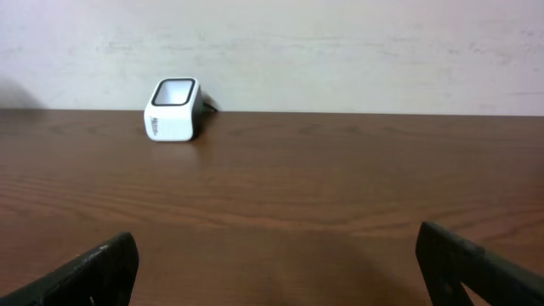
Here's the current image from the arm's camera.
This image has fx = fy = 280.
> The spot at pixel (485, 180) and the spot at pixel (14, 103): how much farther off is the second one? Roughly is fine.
approx. 31 cm
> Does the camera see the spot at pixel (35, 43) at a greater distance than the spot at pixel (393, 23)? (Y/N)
Y
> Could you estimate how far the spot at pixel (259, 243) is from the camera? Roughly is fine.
approx. 30 cm
